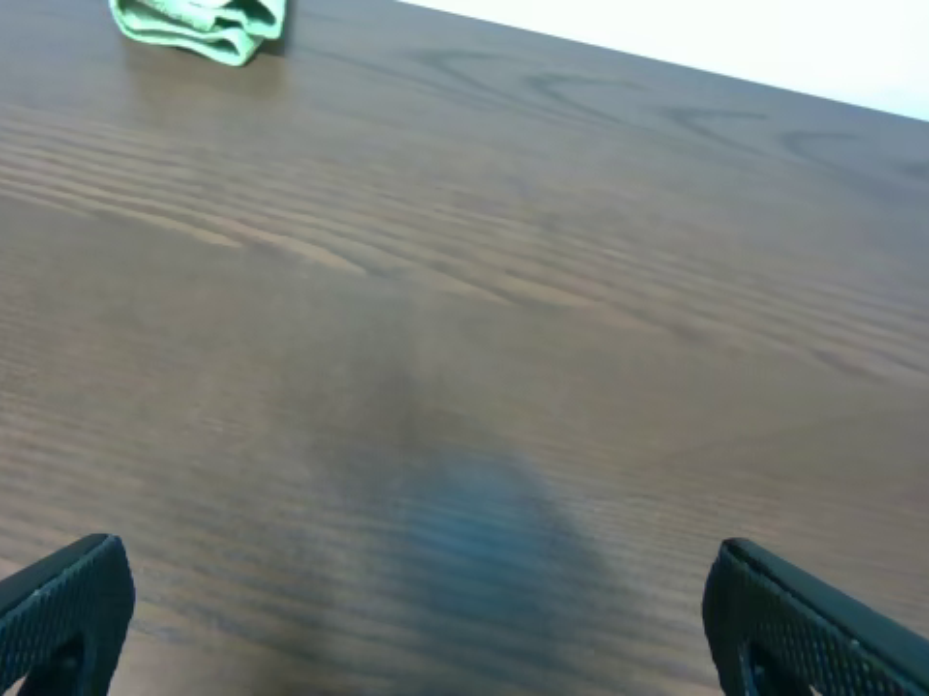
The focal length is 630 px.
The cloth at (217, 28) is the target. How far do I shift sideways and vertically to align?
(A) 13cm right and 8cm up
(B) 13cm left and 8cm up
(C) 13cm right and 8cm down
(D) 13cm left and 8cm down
B

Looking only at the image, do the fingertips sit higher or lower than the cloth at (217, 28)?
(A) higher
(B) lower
B

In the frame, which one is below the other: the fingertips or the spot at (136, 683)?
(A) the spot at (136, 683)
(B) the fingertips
A

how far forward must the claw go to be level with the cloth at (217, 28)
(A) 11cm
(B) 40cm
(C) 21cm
B

